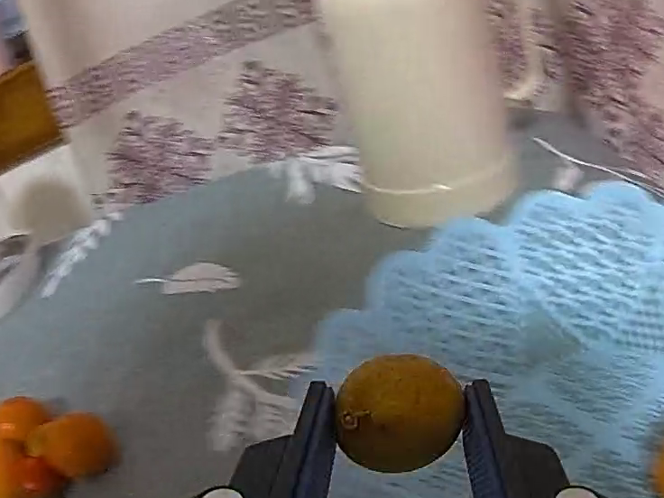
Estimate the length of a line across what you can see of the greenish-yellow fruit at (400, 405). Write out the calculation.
True span ≈ 2.6 cm
Opposite edges: (400, 354), (400, 474)
Span in the image = 474 − 354 = 120 px
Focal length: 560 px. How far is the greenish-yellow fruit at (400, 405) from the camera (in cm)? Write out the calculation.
Distance = focal length × true span / span in the image = 560 × 2.6 / 120 = 12.1 cm
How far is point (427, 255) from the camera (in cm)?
25.8
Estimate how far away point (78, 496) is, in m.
0.237
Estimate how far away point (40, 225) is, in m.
0.661
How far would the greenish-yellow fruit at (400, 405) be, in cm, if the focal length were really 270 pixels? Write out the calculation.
Distance = focal length × true span / span in the image = 270 × 2.6 / 120 = 5.8 cm
